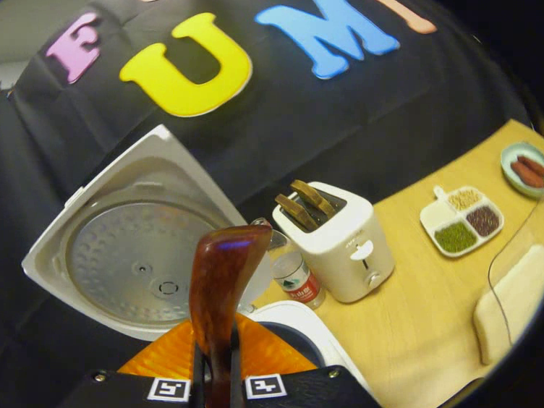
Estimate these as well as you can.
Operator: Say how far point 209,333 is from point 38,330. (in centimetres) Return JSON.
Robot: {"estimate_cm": 91.3}
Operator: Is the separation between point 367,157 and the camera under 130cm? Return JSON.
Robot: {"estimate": true}
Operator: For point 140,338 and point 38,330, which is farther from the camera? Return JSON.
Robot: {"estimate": "point 38,330"}
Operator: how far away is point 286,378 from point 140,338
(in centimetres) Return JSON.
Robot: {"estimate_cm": 23.1}
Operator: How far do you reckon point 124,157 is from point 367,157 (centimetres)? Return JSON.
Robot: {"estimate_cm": 57.2}
